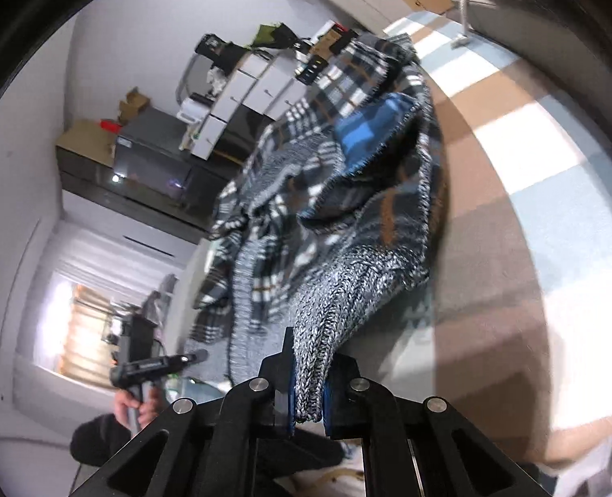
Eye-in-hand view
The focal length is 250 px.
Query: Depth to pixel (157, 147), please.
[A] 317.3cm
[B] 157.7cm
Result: B
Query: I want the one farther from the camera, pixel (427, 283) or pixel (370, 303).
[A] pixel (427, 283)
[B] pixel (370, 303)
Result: A
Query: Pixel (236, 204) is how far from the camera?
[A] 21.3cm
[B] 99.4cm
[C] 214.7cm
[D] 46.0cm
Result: D
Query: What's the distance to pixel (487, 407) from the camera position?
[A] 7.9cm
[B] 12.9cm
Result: A
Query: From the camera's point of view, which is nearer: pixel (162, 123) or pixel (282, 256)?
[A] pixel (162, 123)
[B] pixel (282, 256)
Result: B
